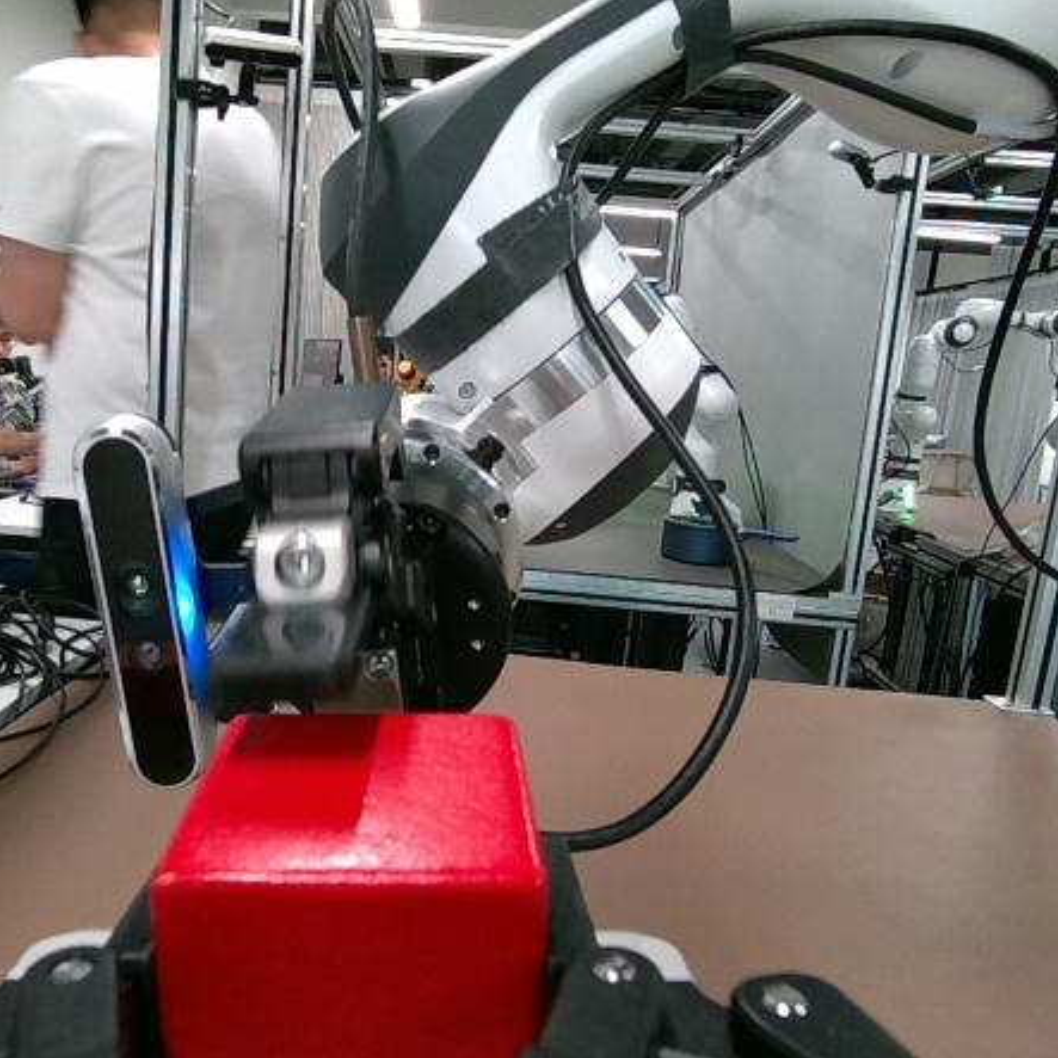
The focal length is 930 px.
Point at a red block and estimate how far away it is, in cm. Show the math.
Pixel: (352, 877)
Endpoints: (154, 906), (545, 906)
Size in the image = 545 − 154 = 391 px
Real size ≈ 4.7 cm
Distance from the camera = focal length × real size ÷ size in the image = 930 × 4.7 ÷ 391 = 11.2 cm
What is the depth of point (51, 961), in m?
0.116
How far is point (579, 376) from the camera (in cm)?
31.1
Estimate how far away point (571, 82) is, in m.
0.312
